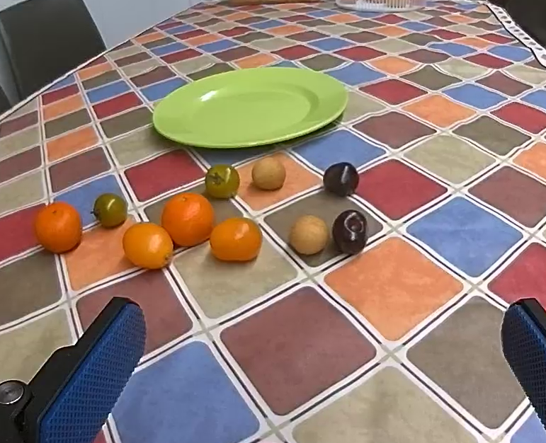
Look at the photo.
pixel 347,111 or pixel 190,289 nearer to camera

pixel 190,289

What's the depth of pixel 459,114 in this frame?

44.6 cm

Camera-to-pixel 247,6 range?

108.6 cm

What's the camera depth reading for pixel 449,228?

30.1 cm

Which is nearest the camera out of pixel 518,361 and pixel 391,406?

pixel 518,361

Please compute the straight-line distance between pixel 459,114 and pixel 391,406.

35.8 cm

Roughly how far is pixel 347,111 from pixel 247,6 in the actual scene?

78.6 cm

